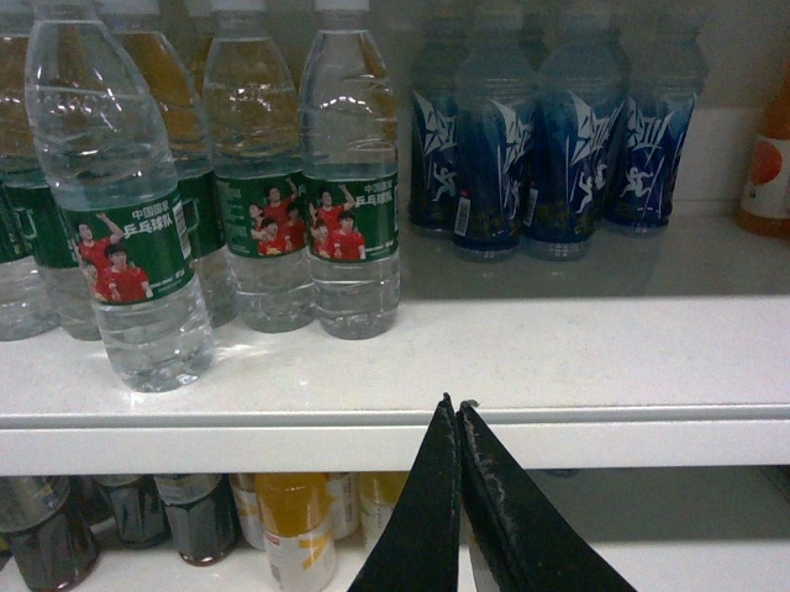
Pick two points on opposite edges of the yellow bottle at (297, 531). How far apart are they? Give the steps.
Physical span ≈ 5.9 cm
Edge pixels: (266, 535), (331, 527)
Apparent span = √((331 − 266)² + (535 − 527)²) = 65 px
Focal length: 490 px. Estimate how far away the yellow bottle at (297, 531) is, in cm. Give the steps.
Depth = focal length × physical span / apparent span = 490 × 5.9 / 65 = 44.5 cm
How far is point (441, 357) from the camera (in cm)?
34.2
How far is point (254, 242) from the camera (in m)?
0.329
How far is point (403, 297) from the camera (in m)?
0.416
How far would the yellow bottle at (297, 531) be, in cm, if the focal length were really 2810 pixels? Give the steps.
Depth = focal length × physical span / apparent span = 2810 × 5.9 / 65 = 255.1 cm
